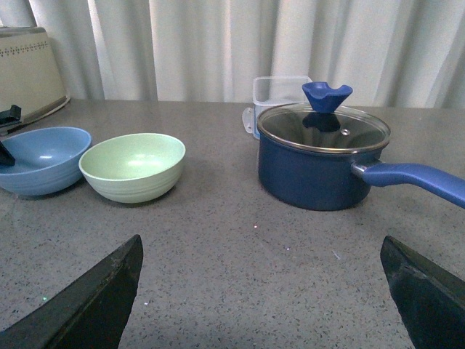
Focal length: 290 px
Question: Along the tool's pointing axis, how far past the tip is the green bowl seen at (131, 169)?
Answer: 0.312 m

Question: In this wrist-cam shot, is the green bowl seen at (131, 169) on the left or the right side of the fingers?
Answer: Left

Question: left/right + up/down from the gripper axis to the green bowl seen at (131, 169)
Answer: 0.163 m left and 0.139 m down

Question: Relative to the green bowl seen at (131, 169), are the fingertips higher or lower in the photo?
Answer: Lower

